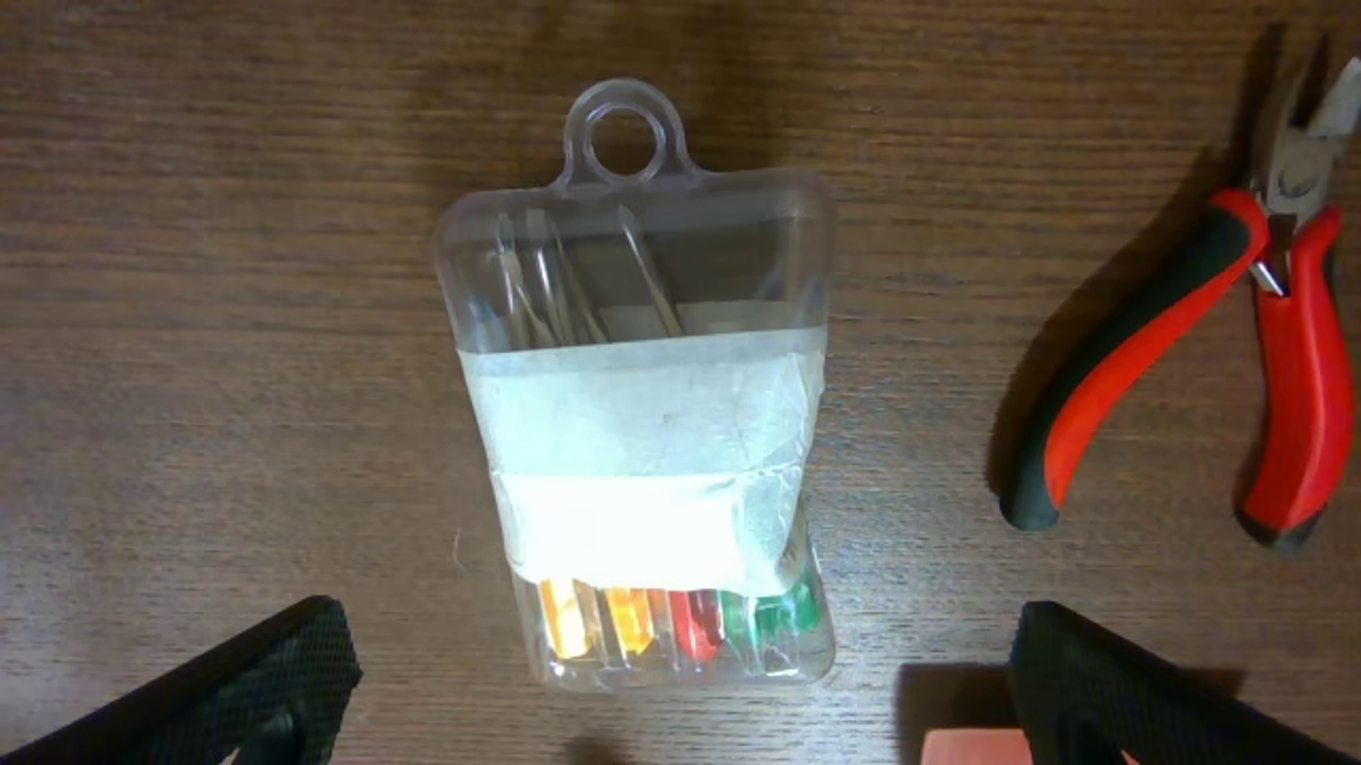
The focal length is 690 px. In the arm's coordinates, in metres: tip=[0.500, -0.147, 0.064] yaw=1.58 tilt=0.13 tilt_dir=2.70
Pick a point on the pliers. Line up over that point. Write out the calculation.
Pliers: at (1268, 224)
Where the gripper would land: (663, 514)
Error right in the picture ≈ 0.127 m
Error up in the picture ≈ 0.050 m
Picture right, in the arm's axes = (cos(yaw), sin(yaw)) = (cos(1.58), sin(1.58)) = (-0.009, 1.000)
Picture up, in the arm's axes = (-sin(yaw), cos(yaw)) = (-1.000, -0.009)
Move = error right · picture right + error up · picture up = 0.127 · (-0.009, 1.000) + 0.050 · (-1.000, -0.009) = (-0.051, 0.127) m
Target = tip + move = (0.500, -0.147) + (-0.051, 0.127) = (0.449, -0.020) m
Length of the move = √((-0.051)² + 0.127²) = 0.137 m
Already lined up (within 0.02 m)? 0.137 ≥ 0.02, so no
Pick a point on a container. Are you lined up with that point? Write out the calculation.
Container: at (634, 283)
Where the gripper would land: (663, 514)
Error right in the picture ≈ -0.005 m
Error up in the picture ≈ 0.042 m
Picture right, in the arm's axes = (cos(yaw), sin(yaw)) = (cos(1.58), sin(1.58)) = (-0.009, 1.000)
Picture up, in the arm's axes = (-sin(yaw), cos(yaw)) = (-1.000, -0.009)
Move = error right · picture right + error up · picture up = -0.005 · (-0.009, 1.000) + 0.042 · (-1.000, -0.009) = (-0.042, -0.005) m
Target = tip + move = (0.500, -0.147) + (-0.042, -0.005) = (0.458, -0.152) m
Length of the move = √((-0.042)² + (-0.005)²) = 0.042 m
Lined up (within 0.02 m)? 0.042 ≥ 0.02, so no
